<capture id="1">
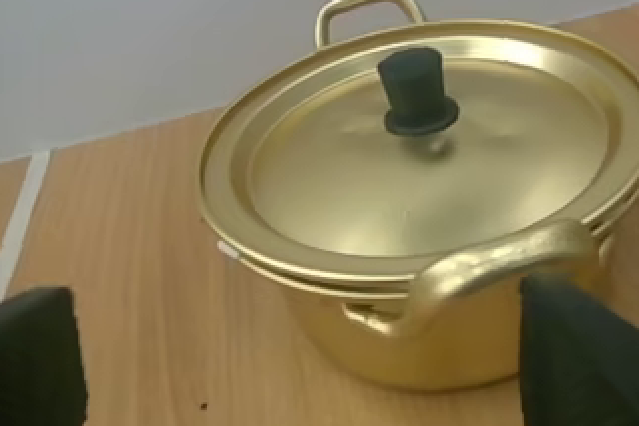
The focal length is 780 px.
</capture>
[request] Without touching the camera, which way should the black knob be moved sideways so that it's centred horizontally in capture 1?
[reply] left
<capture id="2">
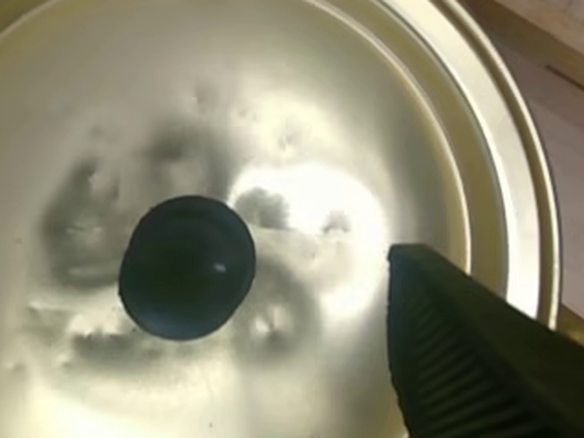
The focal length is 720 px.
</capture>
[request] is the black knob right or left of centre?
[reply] left
